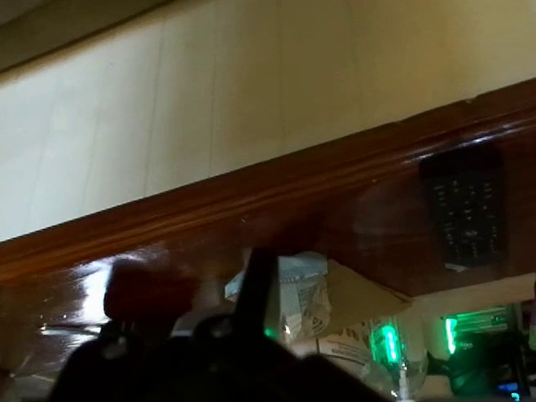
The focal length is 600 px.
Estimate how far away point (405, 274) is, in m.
0.587
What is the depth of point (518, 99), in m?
0.393
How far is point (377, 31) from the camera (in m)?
0.592
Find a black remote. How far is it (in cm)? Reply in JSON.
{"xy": [465, 209], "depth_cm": 45.1}
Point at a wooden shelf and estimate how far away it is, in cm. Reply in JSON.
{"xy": [336, 221], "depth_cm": 48.7}
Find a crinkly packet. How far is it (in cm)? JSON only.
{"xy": [305, 286], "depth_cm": 49.8}
